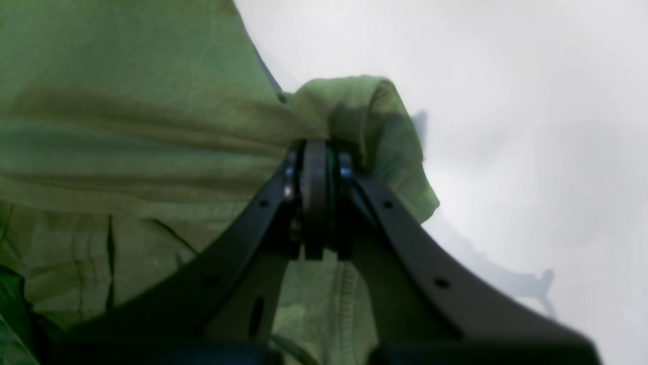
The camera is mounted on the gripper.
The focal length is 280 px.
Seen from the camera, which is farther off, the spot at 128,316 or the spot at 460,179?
spot at 460,179
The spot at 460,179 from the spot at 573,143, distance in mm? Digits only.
51
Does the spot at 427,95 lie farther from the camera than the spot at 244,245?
Yes.
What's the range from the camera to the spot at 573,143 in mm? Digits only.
124
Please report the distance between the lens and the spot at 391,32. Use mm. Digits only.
123
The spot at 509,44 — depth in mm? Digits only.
117
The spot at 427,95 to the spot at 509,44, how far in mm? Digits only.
38
